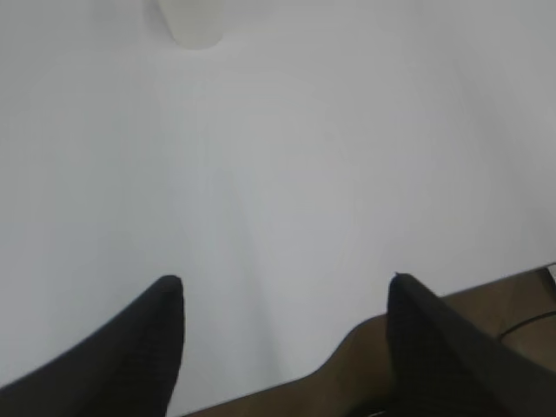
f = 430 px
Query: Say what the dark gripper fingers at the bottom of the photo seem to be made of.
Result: They seem to be made of dark plastic or rubber.
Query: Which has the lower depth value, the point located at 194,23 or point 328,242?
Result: point 328,242
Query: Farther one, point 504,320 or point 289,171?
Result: point 289,171
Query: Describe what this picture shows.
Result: A mostly bare white tabletop is seen from above, with part of a pale object at the top edge, two dark blurry gripper fingers at the bottom and a brown area beyond the table's edge.
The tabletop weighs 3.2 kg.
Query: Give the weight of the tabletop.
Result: The tabletop weighs 3.2 kg.
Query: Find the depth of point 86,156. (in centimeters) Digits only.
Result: 38.2
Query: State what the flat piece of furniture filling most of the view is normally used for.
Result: Putting things on or working at.
